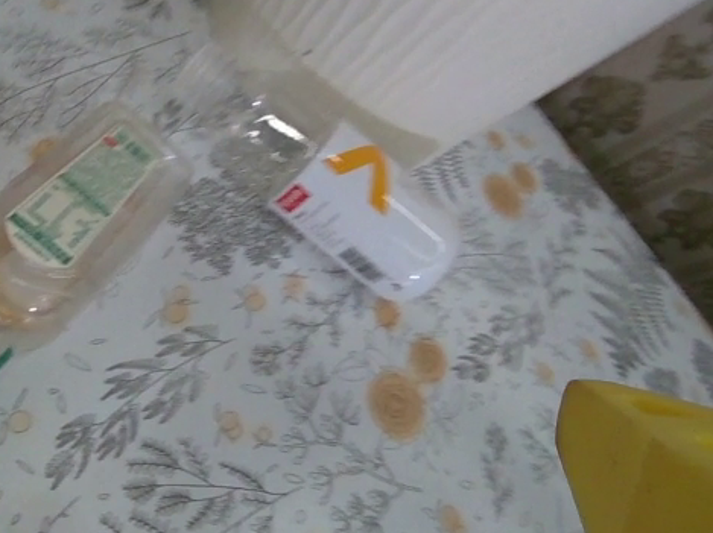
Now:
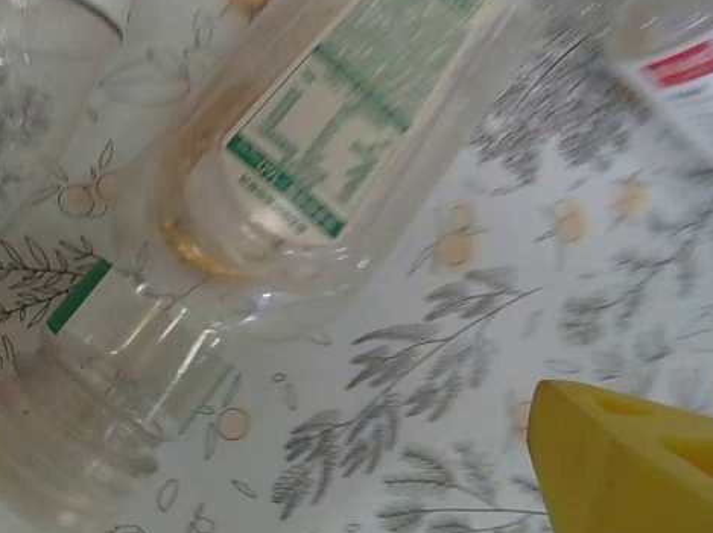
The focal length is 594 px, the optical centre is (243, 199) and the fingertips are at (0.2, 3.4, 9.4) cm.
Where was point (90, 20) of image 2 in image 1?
out of view
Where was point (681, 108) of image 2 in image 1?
[302, 224]
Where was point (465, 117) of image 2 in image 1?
[147, 214]
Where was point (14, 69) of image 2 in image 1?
out of view
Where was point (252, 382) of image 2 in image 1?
[35, 393]
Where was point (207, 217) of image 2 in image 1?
out of view
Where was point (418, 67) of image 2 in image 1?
[116, 186]
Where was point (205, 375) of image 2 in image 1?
out of view
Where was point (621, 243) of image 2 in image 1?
[289, 312]
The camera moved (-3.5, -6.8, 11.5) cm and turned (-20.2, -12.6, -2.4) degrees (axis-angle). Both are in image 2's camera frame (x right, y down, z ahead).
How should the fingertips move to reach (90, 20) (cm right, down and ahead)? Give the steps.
Match in image 1: out of view, so can't triangulate
Depth by eye ≈ 13.8 cm
Right of the camera = (x - centre x) × depth / focal length = (90 - 243) × 13.8 / 594 = -3.6 cm
Down from the camera = (y - centre y) × depth / focal length = (20 - 199) × 13.8 / 594 = -4.2 cm
Offset = (right, down, depth) - fingertips = (-3.6, -4.2, 13.8) - (0.2, 3.4, 9.4) = (-3.8, -7.6, 4.4) cm
If I closed now, would that point be between the fingertips? no
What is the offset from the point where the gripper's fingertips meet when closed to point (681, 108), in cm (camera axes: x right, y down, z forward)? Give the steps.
Match in image 1: (302, 224)
Lens distortion: small
Corrected for the turn = (302, 224) rotated by (20.2, 12.6, 2.4) degrees = (451, 9)
Parallax in x = 451 - 681 = -230 px
Pixels from centre = 451 - 243 = 208 px
Depth = (focal length × move right - pixels from centre × move ahead) / parallax = (594 × (-3.5) - 208 × 11.5) / (-230) = (-2079 - 2392) / (-230) = -4471 / (-230) = 19.4 cm
Right of the camera ≈ 14.5 cm
Down from the camera ≈ -3.0 cm
Offset = (right, down, depth) - fingertips = (14.5, -3.0, 19.4) - (0.2, 3.4, 9.4) = (14.3, -6.4, 10.0) cm
If I closed now, would that point be between the fingertips? no
